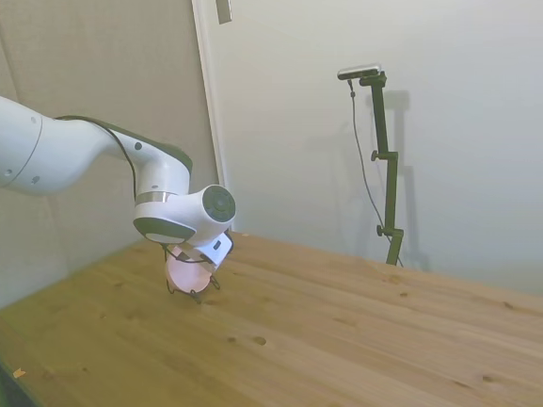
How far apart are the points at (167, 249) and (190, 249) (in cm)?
17.1
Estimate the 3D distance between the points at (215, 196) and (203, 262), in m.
0.235
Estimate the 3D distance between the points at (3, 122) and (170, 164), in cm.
28.8
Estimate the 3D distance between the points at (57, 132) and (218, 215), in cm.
28.0
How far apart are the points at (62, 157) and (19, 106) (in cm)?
7.9
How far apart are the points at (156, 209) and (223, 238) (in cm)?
20.2
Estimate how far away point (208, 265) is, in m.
0.816
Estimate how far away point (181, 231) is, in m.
0.645
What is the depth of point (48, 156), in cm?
47.0
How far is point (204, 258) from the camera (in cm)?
76.6
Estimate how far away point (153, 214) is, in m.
0.627
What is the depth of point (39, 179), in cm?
47.3
